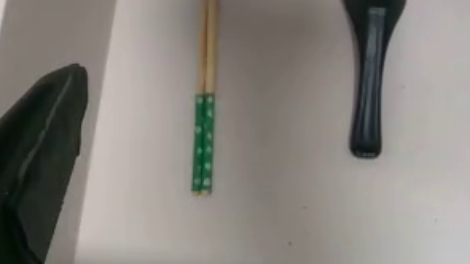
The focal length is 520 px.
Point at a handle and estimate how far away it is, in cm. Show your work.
Location: (365, 139)
Opposite edges: (365, 157), (372, 9)
Apparent span = √((372 - 365)² + (157 - 9)²) = 148 px
Real span ≈ 10.8 cm
Depth = focal length · real span / apparent span = 520 · 10.8 / 148 = 37.9 cm
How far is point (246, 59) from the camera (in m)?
0.403
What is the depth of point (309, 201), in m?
0.384
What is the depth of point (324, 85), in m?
0.396
